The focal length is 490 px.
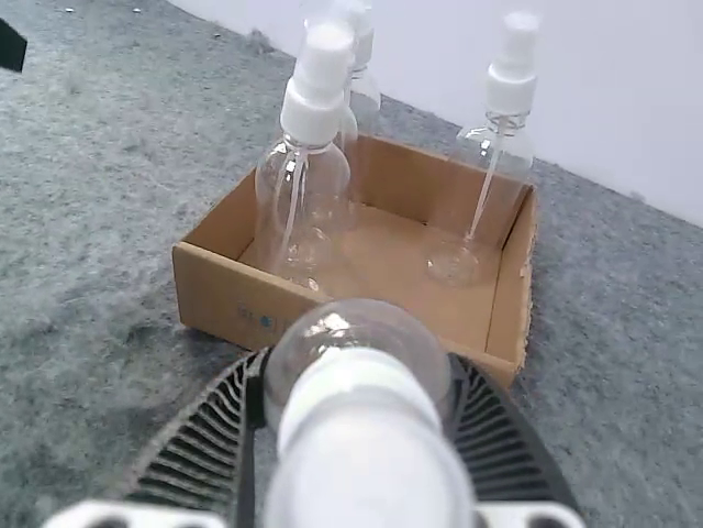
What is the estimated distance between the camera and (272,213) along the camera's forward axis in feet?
0.722

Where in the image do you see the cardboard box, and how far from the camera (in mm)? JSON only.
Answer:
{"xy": [221, 296], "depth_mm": 227}

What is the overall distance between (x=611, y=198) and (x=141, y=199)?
37.2 cm

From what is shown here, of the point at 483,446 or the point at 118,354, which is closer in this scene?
the point at 483,446

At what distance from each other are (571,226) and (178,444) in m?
0.357

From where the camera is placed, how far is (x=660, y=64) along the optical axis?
0.375 m

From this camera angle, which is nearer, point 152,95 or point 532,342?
point 532,342

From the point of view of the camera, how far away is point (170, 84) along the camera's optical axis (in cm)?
45.1

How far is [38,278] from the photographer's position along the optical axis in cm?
26.2

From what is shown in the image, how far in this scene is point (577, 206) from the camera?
0.407 metres

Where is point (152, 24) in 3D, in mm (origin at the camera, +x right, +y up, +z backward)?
(-232, 266, -550)

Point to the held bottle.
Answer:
[358,339]

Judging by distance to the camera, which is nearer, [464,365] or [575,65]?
[464,365]

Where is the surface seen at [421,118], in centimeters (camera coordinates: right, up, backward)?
(5.8, 14.4, -48.5)

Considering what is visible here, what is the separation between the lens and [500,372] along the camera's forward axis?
0.198 m

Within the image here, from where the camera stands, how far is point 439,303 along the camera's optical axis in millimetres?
295

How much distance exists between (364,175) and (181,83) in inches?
8.98

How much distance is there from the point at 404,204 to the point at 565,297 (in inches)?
4.80

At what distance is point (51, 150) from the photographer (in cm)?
34.9
